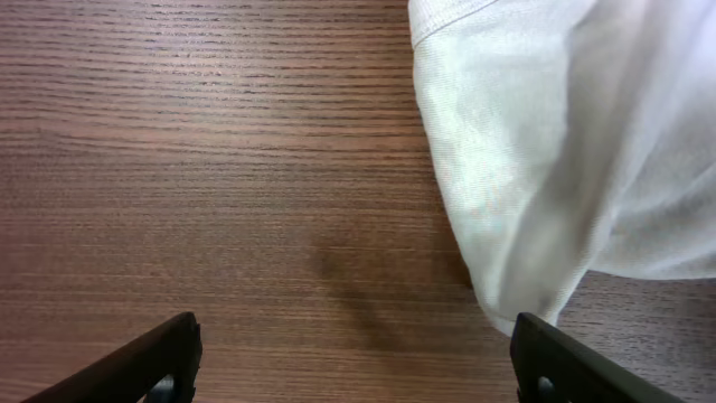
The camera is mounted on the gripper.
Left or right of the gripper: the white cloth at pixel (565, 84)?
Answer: right
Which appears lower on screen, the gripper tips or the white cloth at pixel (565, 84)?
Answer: the gripper tips
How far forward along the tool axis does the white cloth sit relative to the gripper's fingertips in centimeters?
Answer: about 6.2 cm
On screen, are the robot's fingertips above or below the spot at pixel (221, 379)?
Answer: above
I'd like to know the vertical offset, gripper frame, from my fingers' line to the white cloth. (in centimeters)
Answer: up 5.4 cm
